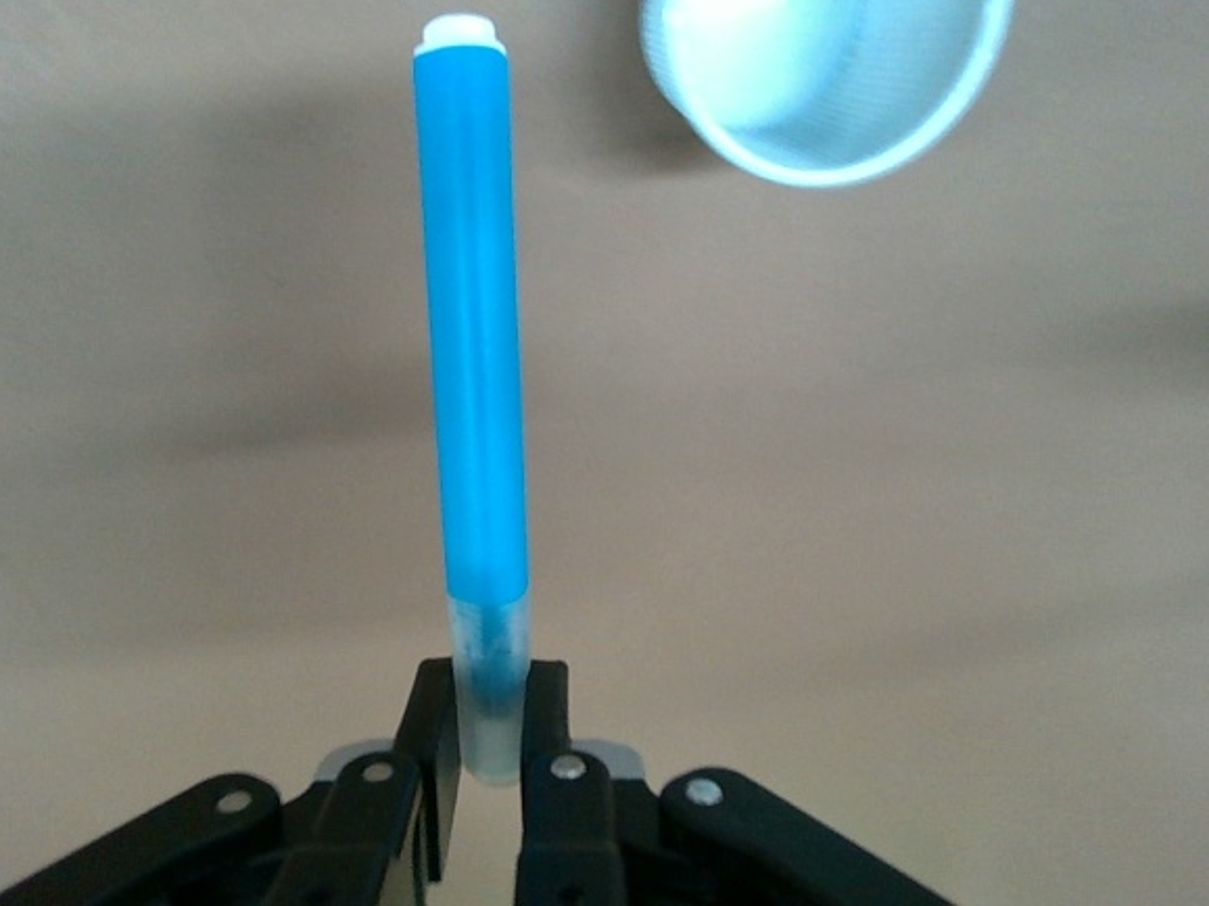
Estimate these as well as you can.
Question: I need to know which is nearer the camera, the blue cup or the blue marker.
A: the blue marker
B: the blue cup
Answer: A: the blue marker

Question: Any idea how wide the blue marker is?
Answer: 1.4 cm

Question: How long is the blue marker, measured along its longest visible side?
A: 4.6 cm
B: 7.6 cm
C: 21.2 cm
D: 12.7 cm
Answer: D: 12.7 cm

